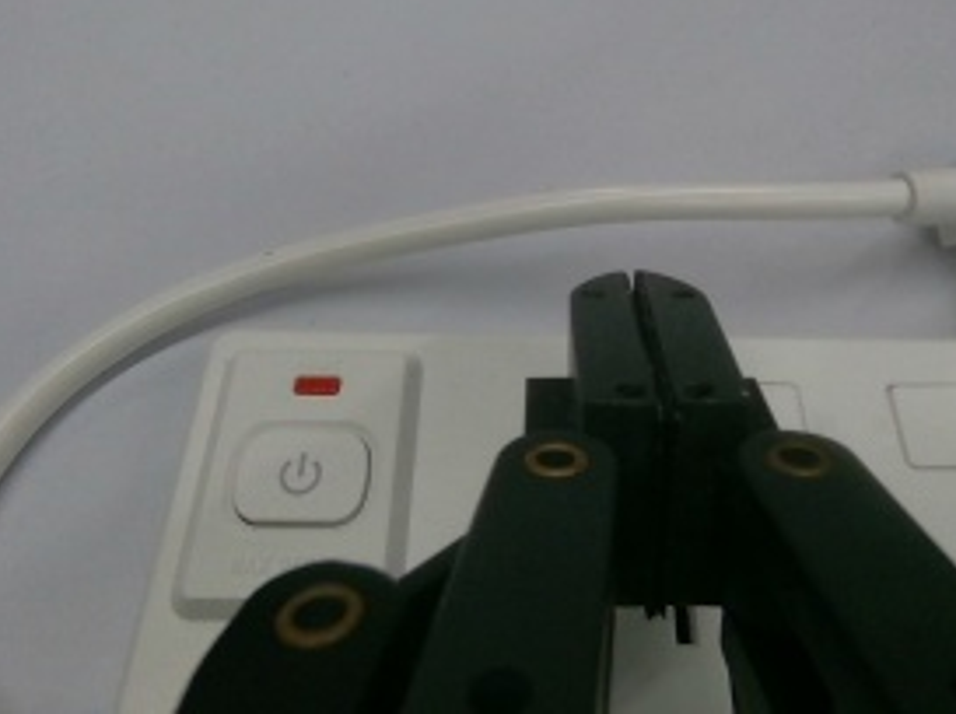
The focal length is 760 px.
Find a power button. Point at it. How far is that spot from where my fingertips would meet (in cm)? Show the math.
Where the fingertips would meet: pixel (618, 344), depth ≈ 11.4 cm
Power button: pixel (302, 470), depth ≈ 10.4 cm
Forward = object depth − fingertip depth = 10.4 − 11.4 = -1.0 cm
Right of the fingertips ≈ -4.4 cm
Down from the fingertips ≈ 1.7 cm
Total distance = √(forward² + right² + down²) = √((-1.0)² + (-4.4)² + 1.7²) = 4.8 cm
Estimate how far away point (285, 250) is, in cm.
14.3
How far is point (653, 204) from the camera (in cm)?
13.7
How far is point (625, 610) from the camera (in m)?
0.084
